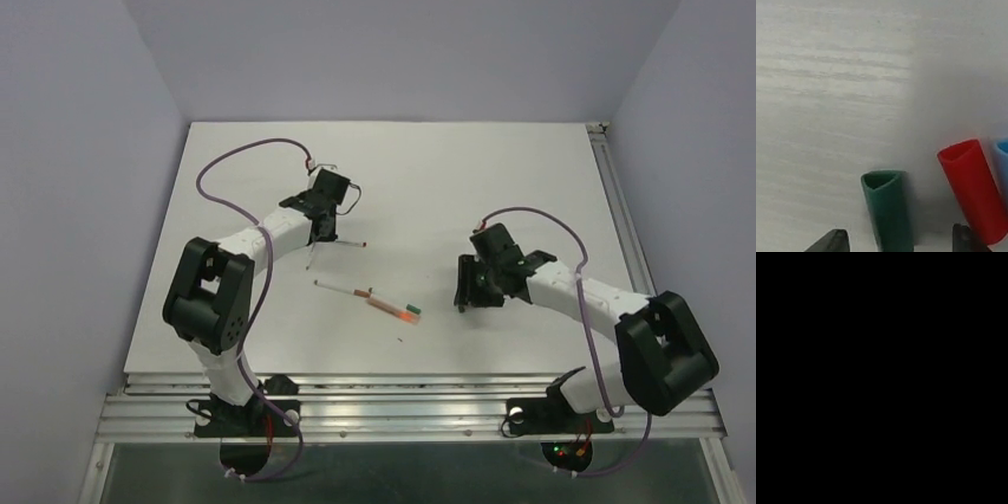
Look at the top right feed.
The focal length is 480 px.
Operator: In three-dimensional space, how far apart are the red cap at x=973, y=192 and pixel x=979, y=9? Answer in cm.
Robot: 5.0 cm.
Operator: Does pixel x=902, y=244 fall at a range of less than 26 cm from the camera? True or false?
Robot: True.
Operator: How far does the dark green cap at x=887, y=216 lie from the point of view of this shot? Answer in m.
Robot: 0.147 m.
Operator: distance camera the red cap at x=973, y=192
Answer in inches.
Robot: 5.3 in.
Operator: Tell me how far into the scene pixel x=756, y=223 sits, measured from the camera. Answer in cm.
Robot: 17.6 cm.
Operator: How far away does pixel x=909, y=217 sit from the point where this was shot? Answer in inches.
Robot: 6.1 in.
